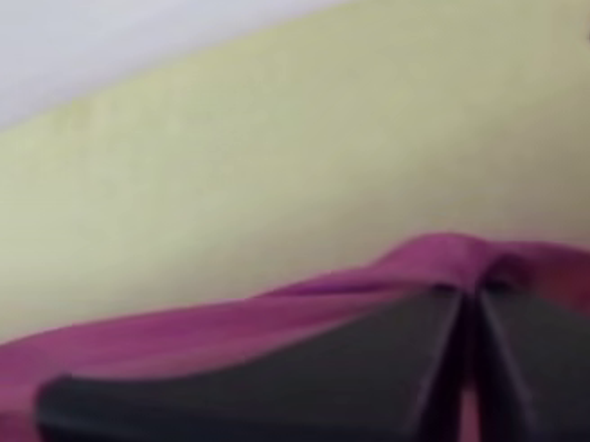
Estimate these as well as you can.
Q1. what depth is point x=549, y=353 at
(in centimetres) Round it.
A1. It's about 6 cm away.

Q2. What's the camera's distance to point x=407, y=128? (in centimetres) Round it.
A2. About 24 cm from the camera.

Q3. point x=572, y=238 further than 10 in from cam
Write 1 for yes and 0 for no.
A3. 0

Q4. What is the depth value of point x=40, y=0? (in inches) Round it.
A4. It's 16 in away.

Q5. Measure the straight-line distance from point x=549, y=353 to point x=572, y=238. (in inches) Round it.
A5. I get 6 in.

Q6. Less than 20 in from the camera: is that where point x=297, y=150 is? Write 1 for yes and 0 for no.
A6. 1

